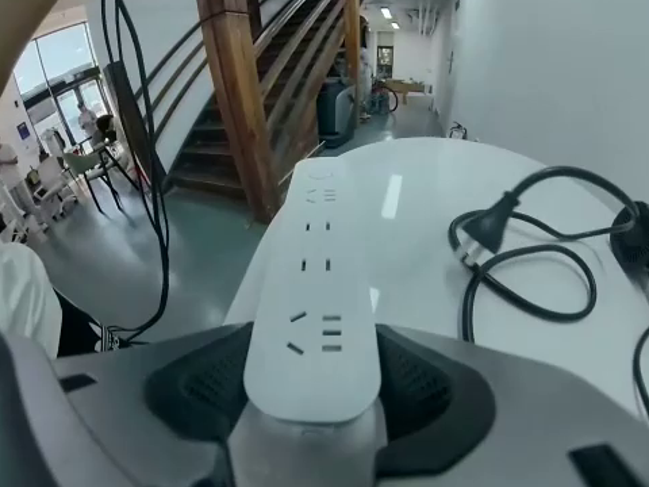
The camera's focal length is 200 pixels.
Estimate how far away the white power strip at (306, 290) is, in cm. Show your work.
Real size ≈ 5.5 cm
Edges: (261, 290), (369, 290)
Size in pixels = 369 − 261 = 108 px
Distance = focal length × real size ÷ size in pixels = 200 × 5.5 ÷ 108 = 10.2 cm
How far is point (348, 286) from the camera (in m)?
0.100
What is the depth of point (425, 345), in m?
0.065
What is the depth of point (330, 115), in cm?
199.5
